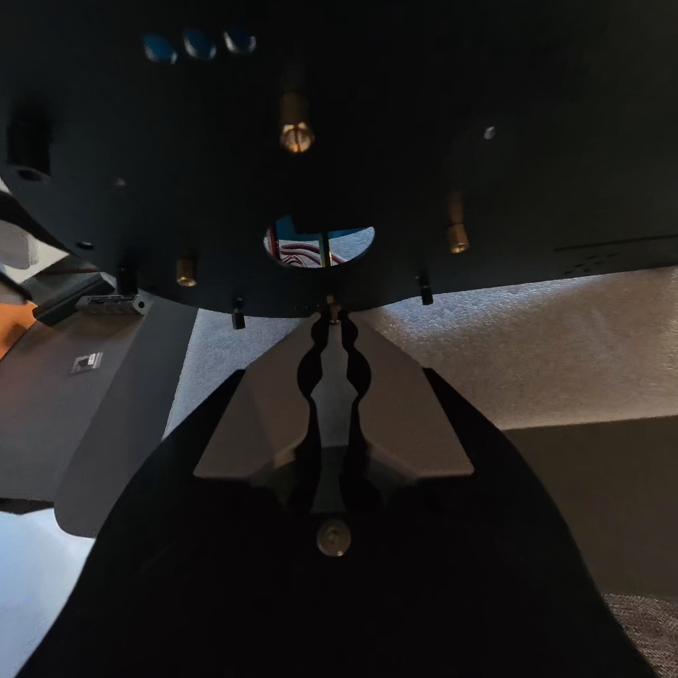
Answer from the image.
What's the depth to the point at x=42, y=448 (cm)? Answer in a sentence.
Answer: I'd say 55.4 cm.
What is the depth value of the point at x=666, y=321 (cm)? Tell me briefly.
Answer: Close to 14.5 cm.
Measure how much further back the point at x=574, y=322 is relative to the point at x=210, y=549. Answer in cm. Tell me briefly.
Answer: Just about 10.3 cm.
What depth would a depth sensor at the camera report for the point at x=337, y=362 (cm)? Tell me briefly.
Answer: Looks like 16.1 cm.
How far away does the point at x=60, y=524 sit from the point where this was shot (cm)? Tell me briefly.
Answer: Depth: 13.9 cm.
